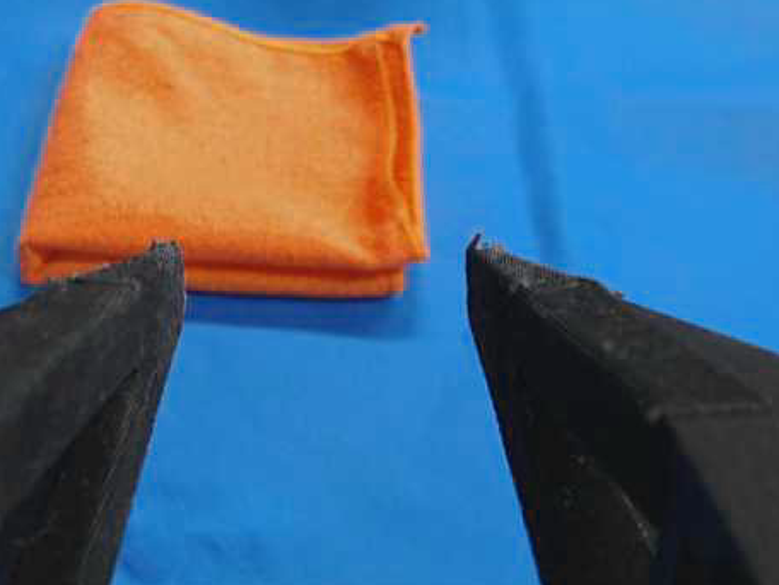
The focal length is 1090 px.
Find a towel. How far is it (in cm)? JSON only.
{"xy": [224, 141], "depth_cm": 44.4}
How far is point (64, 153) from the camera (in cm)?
42.2
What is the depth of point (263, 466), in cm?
35.4
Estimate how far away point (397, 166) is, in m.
0.431
